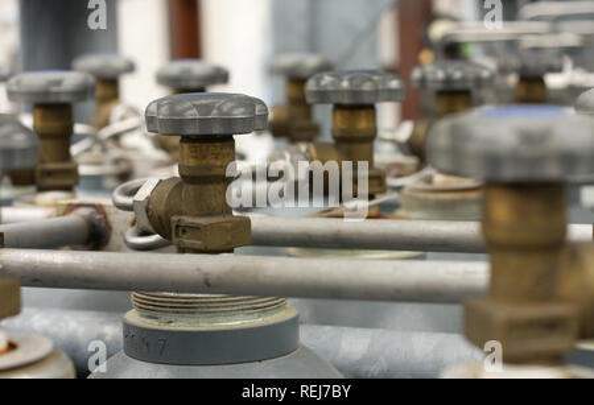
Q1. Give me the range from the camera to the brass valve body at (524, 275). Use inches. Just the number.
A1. 22.8

